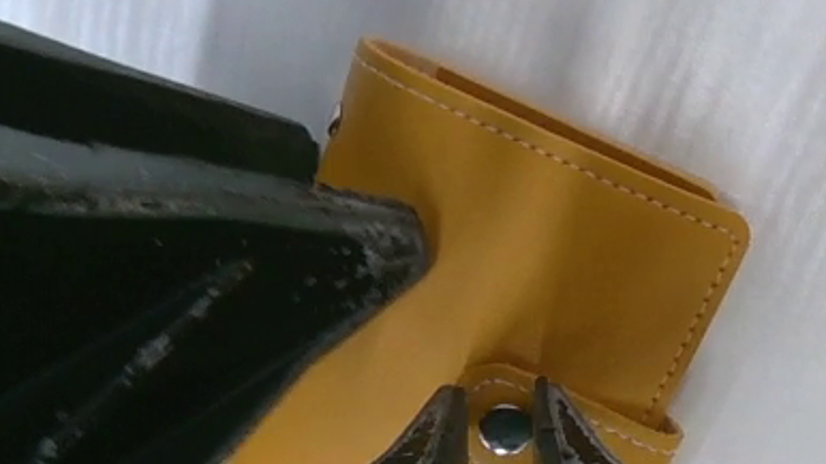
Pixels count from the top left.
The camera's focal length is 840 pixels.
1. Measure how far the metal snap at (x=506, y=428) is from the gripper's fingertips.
approx. 0.6cm
